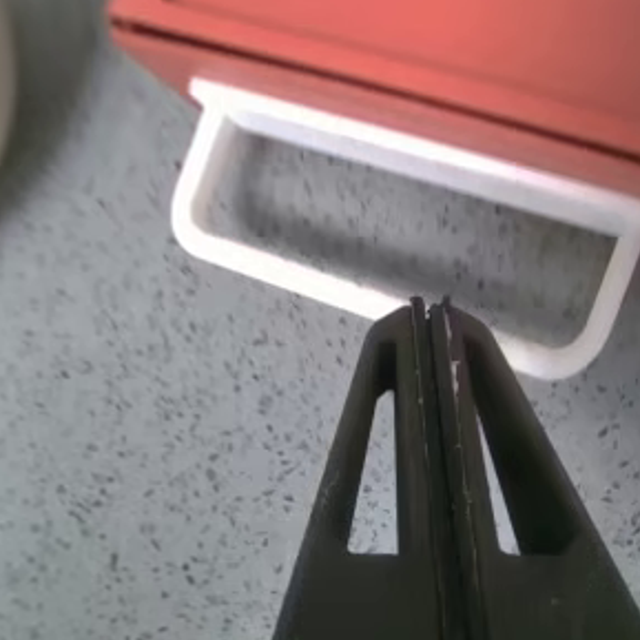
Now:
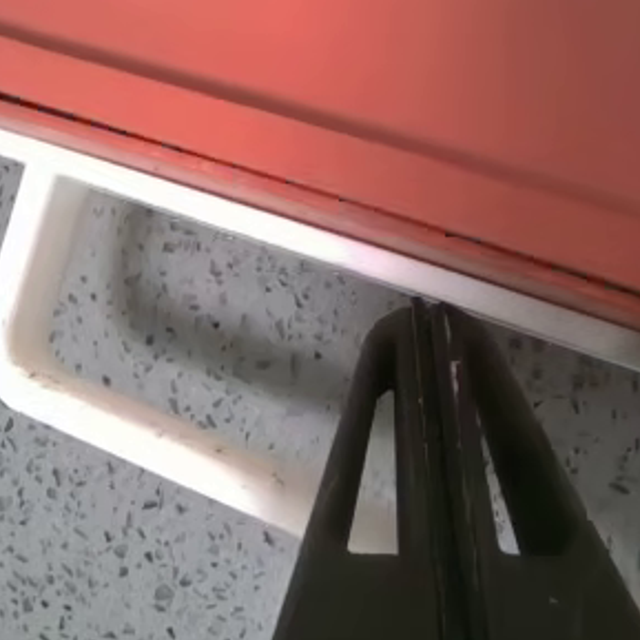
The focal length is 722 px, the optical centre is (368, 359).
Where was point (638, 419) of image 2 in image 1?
[581, 271]
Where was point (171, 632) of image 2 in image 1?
[270, 428]
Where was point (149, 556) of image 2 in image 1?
[256, 377]
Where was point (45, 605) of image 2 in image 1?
[180, 415]
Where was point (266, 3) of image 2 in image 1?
[369, 0]
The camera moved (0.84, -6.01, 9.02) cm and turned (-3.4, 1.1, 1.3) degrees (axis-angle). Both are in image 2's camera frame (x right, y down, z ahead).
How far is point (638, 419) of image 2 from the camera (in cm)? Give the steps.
Match in image 1: (581, 271)
Lens distortion: small
Without the rotation = (581, 271) rotated by (3.4, -1.1, -1.3) degrees = (565, 223)
Shift in y = 223 - 419 = -196 px
Pixels from centre = 223 - 359 = -136 px
Depth = (focal length * move down - pixels from centre * move ahead) / shift = (722 * (-6.01) - (-136) * 9.02) / (-196) = (-4339.22 - (-1226.72)) / (-196) = -3112.5 / (-196) = 15.9 cm
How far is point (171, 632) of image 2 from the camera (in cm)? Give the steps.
Match in image 1: (270, 428)
Lens distortion: small
Without the rotation = (270, 428) rotated by (3.4, -1.1, -1.3) degrees = (257, 387)
Shift in y = 387 - 632 = -245 px
Pixels from centre = 387 - 359 = 28 px
Depth = (focal length * move down - pixels from centre * move ahead) / shift = (722 * (-6.01) - 28 * 9.02) / (-245) = (-4339.22 - 252.56) / (-245) = -4591.78 / (-245) = 18.7 cm
